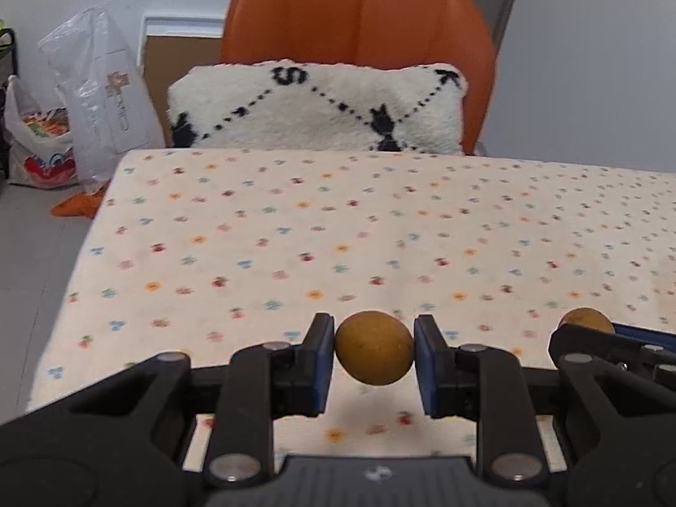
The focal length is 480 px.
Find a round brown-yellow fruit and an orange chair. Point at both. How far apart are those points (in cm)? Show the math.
Round brown-yellow fruit: at (374, 348), depth ≈ 13.4 cm
Orange chair: at (357, 5), depth ≈ 78.2 cm
Gap across the image ≈ 39.7 cm
Depth gap = 78.2 - 13.4 = 64.8 cm
Straight-line distance = sqrt(gap across the image^2 + depth gap^2) = sqrt(39.7^2 + 64.8^2) = 76.0 cm
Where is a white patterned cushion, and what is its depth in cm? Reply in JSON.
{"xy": [318, 106], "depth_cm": 65.8}
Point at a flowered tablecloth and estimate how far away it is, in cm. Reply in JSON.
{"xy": [383, 219], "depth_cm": 33.9}
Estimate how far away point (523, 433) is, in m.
0.069
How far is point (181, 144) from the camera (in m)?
0.581
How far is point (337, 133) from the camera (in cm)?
68.2
